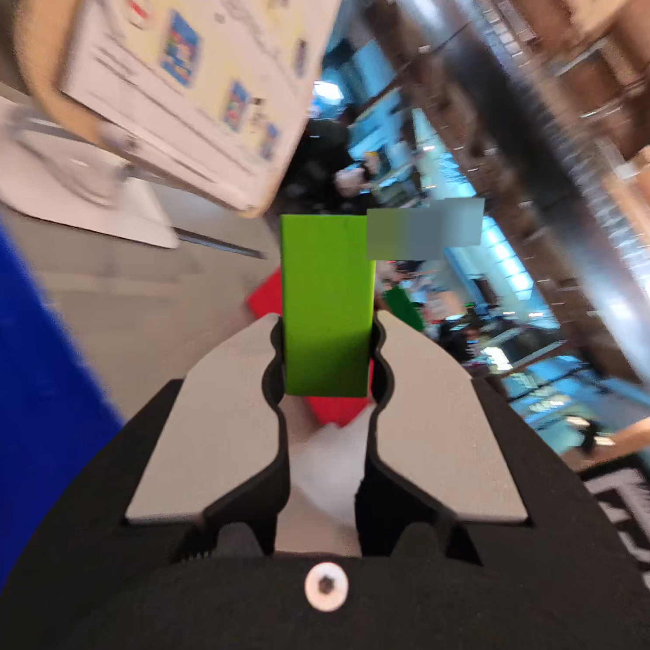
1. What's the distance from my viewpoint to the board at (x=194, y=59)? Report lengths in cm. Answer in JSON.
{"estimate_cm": 33.7}
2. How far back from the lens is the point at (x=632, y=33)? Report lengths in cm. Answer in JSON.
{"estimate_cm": 307.7}
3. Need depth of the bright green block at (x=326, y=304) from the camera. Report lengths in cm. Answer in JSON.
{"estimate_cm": 11.5}
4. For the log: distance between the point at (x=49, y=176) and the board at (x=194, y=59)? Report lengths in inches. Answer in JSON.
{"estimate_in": 8.0}
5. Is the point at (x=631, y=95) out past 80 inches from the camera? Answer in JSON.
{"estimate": true}
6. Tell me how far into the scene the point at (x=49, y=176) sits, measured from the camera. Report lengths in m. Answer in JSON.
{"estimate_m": 0.395}
